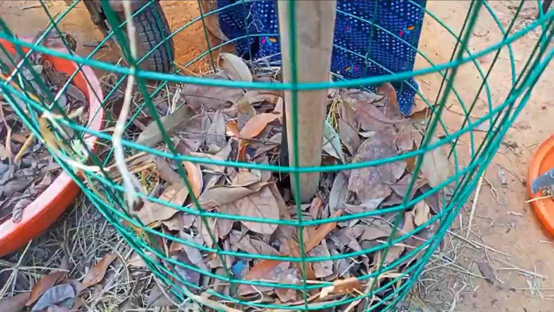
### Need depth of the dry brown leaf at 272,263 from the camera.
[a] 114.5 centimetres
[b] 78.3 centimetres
a

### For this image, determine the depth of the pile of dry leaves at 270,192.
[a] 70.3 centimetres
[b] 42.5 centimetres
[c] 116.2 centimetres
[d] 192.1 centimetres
c

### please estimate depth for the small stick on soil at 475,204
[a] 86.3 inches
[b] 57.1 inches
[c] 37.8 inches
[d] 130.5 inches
b

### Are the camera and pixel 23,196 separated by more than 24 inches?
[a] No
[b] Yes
b

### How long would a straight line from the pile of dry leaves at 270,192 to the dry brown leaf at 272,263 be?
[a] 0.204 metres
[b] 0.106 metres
b

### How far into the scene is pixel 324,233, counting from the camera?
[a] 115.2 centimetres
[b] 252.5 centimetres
a

